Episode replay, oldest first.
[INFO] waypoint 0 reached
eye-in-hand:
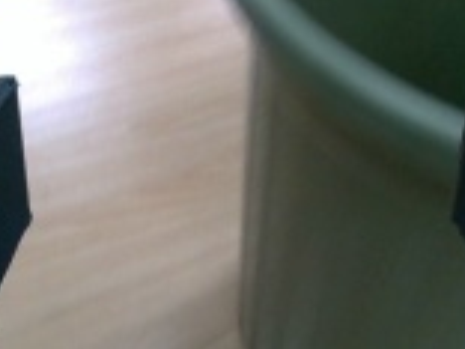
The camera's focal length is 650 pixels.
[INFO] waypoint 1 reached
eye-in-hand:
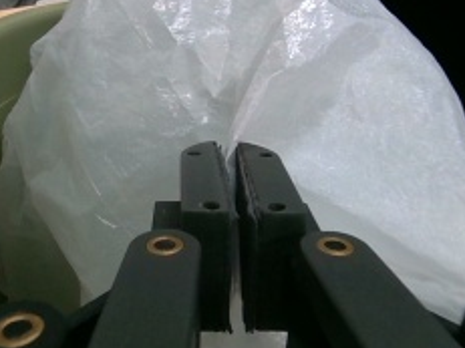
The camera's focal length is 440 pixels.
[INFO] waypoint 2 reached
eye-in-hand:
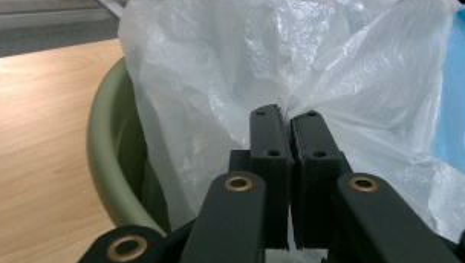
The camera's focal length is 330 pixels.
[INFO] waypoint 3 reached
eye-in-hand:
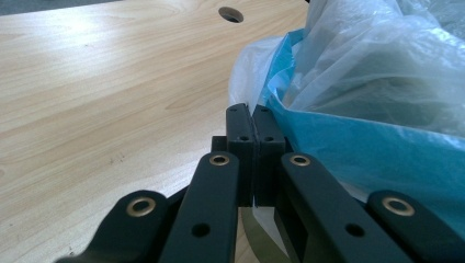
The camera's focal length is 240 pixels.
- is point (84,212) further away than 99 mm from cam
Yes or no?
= yes
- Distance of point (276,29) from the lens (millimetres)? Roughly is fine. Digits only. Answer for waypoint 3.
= 459
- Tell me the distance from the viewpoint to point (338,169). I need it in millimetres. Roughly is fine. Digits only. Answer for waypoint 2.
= 83
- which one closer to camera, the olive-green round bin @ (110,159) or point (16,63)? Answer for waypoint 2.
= olive-green round bin @ (110,159)
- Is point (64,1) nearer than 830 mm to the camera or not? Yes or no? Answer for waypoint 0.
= yes
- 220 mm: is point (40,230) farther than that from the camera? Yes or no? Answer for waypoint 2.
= yes
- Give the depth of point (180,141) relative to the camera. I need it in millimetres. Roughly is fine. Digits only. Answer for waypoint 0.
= 423
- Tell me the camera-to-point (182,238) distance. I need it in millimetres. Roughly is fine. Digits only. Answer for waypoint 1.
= 76
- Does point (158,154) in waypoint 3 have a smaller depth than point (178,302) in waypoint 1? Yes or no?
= no
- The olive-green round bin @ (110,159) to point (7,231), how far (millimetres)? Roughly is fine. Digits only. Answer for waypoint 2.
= 232
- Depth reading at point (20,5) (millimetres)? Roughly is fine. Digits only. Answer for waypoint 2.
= 1704
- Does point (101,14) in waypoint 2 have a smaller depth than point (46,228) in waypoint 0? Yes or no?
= no
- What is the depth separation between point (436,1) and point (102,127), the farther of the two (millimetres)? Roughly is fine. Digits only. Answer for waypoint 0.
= 136
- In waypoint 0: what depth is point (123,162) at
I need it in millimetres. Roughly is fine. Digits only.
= 404
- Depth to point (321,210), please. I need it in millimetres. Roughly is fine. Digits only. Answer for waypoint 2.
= 85
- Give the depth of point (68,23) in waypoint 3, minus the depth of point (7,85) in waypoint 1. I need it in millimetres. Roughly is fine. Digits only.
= 141
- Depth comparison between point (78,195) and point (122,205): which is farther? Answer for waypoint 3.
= point (78,195)
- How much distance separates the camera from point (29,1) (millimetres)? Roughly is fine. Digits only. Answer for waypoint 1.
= 1642
